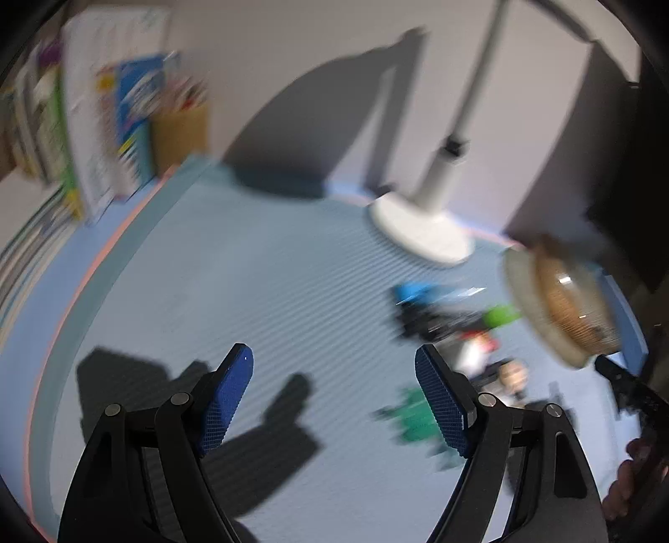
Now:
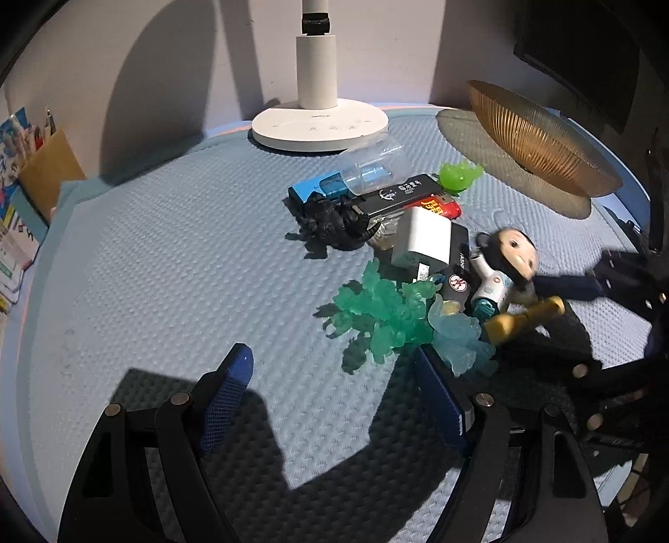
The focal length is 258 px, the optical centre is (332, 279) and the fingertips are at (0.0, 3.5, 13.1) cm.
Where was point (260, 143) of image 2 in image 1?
[376, 226]
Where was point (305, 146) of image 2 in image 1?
[408, 245]
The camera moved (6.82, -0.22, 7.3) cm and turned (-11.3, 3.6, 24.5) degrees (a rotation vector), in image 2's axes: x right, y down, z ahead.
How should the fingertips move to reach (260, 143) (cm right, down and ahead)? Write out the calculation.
In image 1: (376, 226)
Lens distortion: too large to triangulate
Estimated depth: about 23.6 cm
Right of the camera: about -7.5 cm
Down from the camera: about -14.2 cm
From the fingertips = (right, down, depth) - fingertips = (-7.5, -14.2, 23.6) - (0.0, 3.5, 13.1) = (-7.5, -17.7, 10.5) cm
Between the fingers? no
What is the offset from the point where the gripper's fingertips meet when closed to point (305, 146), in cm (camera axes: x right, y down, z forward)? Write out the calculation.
In image 1: (408, 245)
Lens distortion: too large to triangulate
Estimated depth: about 21.3 cm
Right of the camera: about -2.5 cm
Down from the camera: about -12.2 cm
From the fingertips = (right, down, depth) - fingertips = (-2.5, -12.2, 21.3) - (0.0, 3.5, 13.1) = (-2.5, -15.7, 8.2) cm
Between the fingers? no
